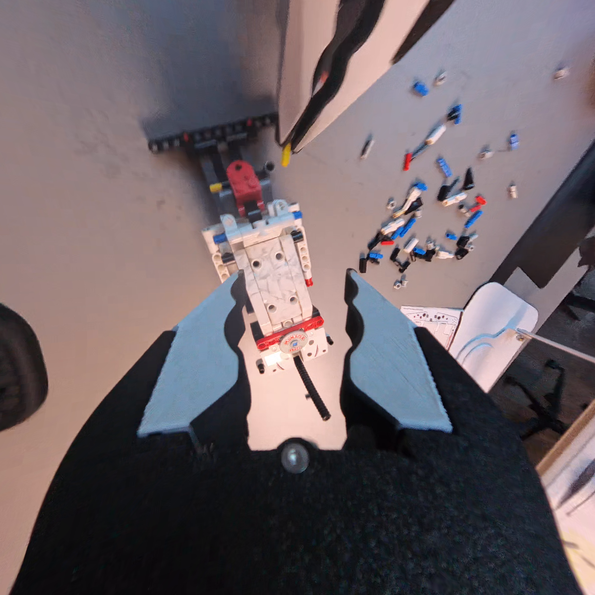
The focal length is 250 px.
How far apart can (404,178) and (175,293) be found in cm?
25.7

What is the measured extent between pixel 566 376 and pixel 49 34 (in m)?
3.01

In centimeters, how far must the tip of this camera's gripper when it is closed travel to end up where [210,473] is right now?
11.6

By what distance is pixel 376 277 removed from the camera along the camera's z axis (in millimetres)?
294

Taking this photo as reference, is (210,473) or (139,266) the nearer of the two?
(210,473)

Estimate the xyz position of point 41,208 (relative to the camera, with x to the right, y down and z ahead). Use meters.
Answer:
(-0.190, -0.066, 0.185)

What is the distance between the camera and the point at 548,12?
238 millimetres

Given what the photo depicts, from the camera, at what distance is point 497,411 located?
6.5cm

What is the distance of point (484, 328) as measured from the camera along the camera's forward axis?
1.234 feet

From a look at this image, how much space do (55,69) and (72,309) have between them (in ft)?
0.56

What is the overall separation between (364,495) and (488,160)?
36.2 centimetres

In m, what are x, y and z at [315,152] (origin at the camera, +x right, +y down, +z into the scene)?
(0.016, -0.131, 0.226)

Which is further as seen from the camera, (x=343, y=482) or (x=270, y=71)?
(x=270, y=71)

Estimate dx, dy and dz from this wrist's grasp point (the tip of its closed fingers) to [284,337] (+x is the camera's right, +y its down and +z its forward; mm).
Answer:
(-9, 45, 36)

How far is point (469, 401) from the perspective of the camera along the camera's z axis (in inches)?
2.65

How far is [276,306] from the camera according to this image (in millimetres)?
175

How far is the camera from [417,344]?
3.35 inches

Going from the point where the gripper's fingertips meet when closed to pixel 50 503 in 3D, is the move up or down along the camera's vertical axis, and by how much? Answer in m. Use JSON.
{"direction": "down", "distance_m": 0.054}

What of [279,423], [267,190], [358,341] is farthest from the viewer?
[279,423]

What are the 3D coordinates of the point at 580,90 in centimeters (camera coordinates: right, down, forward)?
(31.8, -23.2, 28.0)

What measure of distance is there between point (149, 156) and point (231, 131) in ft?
0.22

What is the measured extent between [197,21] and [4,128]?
14.8cm

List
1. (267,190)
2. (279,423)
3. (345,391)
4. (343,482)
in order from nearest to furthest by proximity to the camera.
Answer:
(343,482)
(345,391)
(267,190)
(279,423)

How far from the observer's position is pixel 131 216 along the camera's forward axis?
203mm

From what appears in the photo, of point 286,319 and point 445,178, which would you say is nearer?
point 286,319

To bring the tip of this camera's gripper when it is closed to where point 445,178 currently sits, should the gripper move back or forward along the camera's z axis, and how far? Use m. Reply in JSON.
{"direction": "forward", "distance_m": 0.120}

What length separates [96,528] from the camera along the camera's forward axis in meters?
0.04
